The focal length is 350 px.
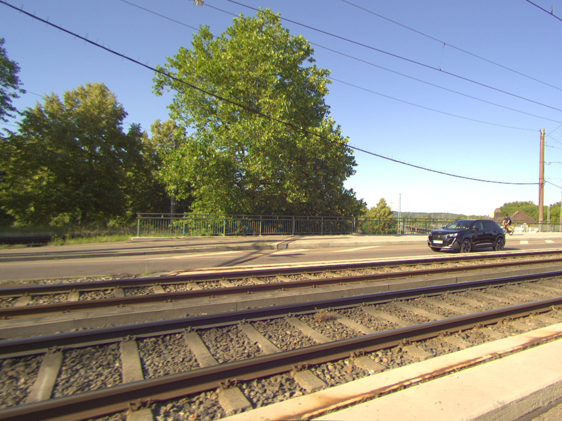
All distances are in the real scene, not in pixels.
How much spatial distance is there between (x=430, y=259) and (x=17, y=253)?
43.1ft

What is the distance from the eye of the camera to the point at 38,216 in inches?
1085

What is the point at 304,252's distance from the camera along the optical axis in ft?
46.5

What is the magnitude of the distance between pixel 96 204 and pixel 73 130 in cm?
600

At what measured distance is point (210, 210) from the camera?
2206 cm

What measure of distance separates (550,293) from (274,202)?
1677 cm

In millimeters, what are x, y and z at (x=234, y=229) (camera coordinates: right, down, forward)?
(-2718, 1071, 20761)

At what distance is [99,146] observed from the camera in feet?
93.3

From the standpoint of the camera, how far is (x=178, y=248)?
1457 cm

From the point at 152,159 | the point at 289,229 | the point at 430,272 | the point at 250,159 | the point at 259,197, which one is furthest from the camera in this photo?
the point at 152,159

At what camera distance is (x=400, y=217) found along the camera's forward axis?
27.0m

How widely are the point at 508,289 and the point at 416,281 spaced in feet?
5.70

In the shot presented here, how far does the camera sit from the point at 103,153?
30201 mm

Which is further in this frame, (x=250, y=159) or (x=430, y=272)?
(x=250, y=159)

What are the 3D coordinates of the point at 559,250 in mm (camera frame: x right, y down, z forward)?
(11826, 1644, 13912)

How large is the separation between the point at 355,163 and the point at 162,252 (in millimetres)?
18081

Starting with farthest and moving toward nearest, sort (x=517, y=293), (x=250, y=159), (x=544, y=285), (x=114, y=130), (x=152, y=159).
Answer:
(x=152, y=159) → (x=114, y=130) → (x=250, y=159) → (x=544, y=285) → (x=517, y=293)

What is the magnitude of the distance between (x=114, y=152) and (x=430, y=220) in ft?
88.6

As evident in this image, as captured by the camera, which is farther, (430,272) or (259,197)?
(259,197)

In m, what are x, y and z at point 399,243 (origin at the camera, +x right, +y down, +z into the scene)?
(6.77, 1.79, 19.24)

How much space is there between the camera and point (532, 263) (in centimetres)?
891

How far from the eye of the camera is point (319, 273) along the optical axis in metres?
8.29
